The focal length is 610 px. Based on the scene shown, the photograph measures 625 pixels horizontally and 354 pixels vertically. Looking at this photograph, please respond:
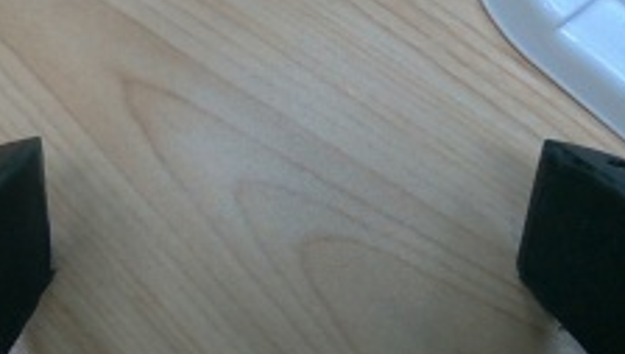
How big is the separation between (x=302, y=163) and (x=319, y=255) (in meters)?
0.02

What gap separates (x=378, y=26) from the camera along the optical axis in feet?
0.41

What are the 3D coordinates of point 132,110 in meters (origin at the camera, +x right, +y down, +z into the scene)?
(-0.034, -0.013, 0.111)

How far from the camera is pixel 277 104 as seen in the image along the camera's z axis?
0.12 m

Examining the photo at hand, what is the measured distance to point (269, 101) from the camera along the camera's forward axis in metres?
0.12

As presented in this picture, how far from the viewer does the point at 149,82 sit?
0.11 metres

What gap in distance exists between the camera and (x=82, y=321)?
0.09 meters

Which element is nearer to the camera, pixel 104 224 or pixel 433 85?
pixel 104 224

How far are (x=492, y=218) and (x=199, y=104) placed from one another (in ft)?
0.18

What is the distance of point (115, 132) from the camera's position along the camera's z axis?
109 millimetres

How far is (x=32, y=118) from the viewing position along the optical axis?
10.8cm

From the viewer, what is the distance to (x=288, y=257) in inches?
4.05

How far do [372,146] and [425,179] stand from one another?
11mm

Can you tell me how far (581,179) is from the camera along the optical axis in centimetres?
8.2

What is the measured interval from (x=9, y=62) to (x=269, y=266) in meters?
0.07

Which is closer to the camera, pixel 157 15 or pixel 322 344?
pixel 322 344

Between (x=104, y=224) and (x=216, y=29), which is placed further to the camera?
(x=216, y=29)

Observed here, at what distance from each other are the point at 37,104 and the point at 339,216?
60 mm

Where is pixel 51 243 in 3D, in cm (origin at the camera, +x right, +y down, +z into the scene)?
(-4.4, 1.2, 9.9)

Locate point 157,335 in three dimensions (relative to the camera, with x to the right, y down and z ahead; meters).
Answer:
(-0.025, 0.025, 0.095)

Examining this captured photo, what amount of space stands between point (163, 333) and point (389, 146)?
5.2cm
